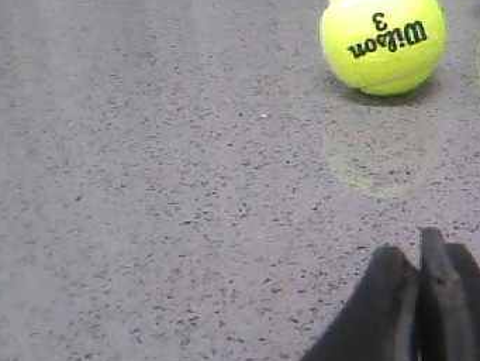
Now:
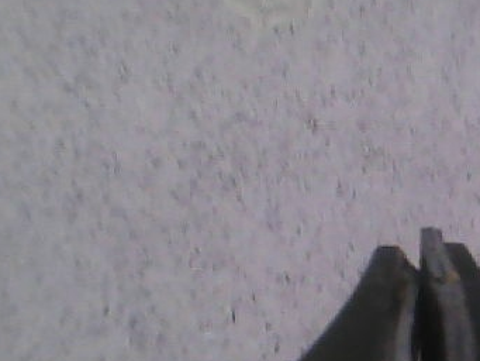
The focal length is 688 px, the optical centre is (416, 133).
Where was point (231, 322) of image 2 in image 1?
out of view
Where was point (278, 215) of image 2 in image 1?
hidden
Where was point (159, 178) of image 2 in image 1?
[278, 304]
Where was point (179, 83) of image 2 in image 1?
[298, 219]
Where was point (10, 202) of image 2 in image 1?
[123, 327]
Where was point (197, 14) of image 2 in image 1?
[315, 162]
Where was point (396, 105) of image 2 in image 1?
out of view
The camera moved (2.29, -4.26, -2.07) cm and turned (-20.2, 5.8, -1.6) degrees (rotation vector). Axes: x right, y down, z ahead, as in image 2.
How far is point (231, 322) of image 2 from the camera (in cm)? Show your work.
Match in image 1: out of view, so can't triangulate
Depth: about 21.6 cm
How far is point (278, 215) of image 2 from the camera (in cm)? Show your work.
Match in image 1: hidden, so can't triangulate
Depth: about 24.4 cm
